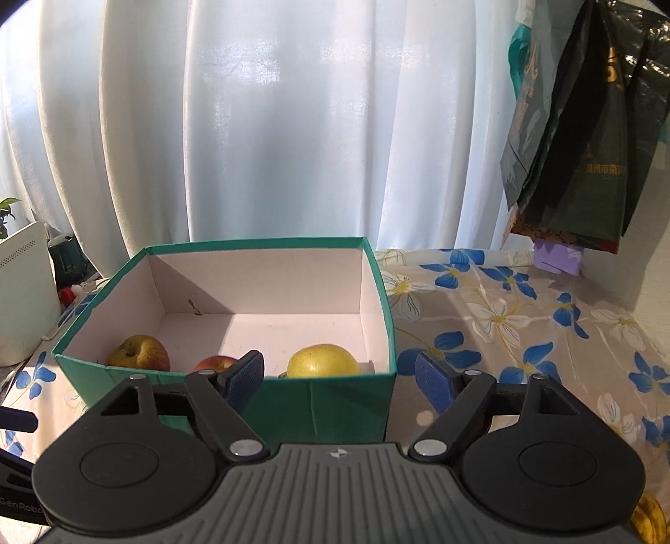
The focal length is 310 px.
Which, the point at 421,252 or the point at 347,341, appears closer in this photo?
the point at 347,341

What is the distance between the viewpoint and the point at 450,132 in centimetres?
45.0

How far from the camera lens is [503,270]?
0.50 m

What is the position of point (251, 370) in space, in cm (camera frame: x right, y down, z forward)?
(-3.3, 3.3, 11.0)

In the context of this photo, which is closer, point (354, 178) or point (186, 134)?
point (186, 134)

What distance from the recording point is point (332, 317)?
0.40 meters

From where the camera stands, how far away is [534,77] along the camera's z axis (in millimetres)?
270

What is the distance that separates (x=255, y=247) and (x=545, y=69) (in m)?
0.41

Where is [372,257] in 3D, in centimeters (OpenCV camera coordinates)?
(3.4, -2.4, 31.2)

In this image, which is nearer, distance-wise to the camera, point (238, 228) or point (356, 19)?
point (356, 19)

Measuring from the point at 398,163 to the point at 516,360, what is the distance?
0.36m

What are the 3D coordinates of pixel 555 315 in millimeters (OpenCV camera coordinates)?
(312, 49, 368)

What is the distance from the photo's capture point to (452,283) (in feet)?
1.50

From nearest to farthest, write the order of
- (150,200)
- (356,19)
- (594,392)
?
(594,392), (356,19), (150,200)

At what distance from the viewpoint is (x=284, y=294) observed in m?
0.39

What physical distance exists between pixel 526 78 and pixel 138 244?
2.218 ft

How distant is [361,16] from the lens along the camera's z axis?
349 millimetres

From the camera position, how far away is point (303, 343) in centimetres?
35.6

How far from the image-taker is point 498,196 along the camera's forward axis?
0.54m

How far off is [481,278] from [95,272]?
0.75 metres

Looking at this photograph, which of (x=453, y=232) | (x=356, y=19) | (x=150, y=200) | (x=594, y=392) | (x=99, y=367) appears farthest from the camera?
(x=453, y=232)

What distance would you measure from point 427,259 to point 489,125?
0.26 meters

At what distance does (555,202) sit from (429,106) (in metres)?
0.25
